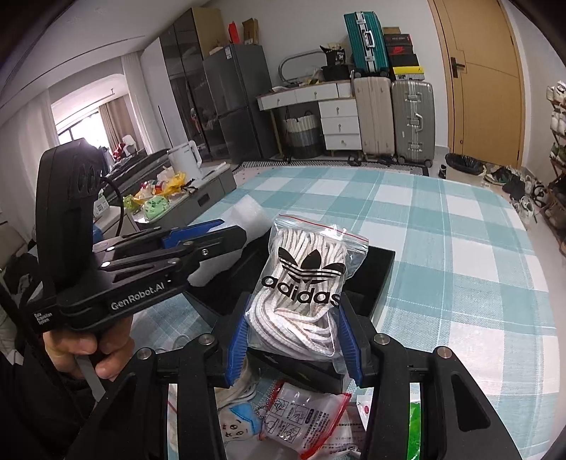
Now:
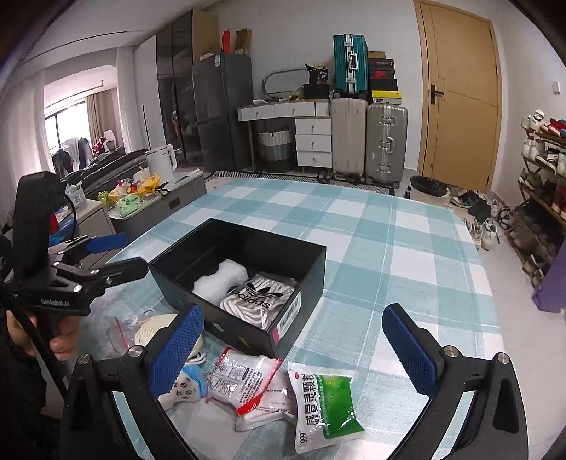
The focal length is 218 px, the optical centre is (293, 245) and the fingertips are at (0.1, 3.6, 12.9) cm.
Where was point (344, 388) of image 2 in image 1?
[416, 417]
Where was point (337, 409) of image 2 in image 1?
[409, 441]
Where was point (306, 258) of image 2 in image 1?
[371, 266]
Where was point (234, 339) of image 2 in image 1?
[290, 371]
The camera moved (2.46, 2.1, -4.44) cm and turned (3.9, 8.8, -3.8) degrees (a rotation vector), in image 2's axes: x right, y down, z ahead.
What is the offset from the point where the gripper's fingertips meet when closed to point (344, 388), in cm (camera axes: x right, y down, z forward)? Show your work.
In image 1: (416, 417)
Lens distortion: too large to triangulate
Estimated depth ≈ 15.3 cm
Right of the camera ≈ 4.3 cm
Down from the camera ≈ 12.3 cm
Offset = (right, down, depth) − fingertips = (4.3, 12.3, 15.3) − (0.1, 3.6, 12.9) = (4.2, 8.7, 2.4) cm
Between the fingers? no
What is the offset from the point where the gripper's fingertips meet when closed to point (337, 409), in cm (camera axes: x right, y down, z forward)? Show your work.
In image 1: (409, 441)
Lens distortion: too large to triangulate
Estimated depth ≈ 13.5 cm
Right of the camera ≈ 3.5 cm
Down from the camera ≈ 13.1 cm
Offset = (right, down, depth) − fingertips = (3.5, 13.1, 13.5) − (0.1, 3.6, 12.9) = (3.4, 9.5, 0.6) cm
Between the fingers? no
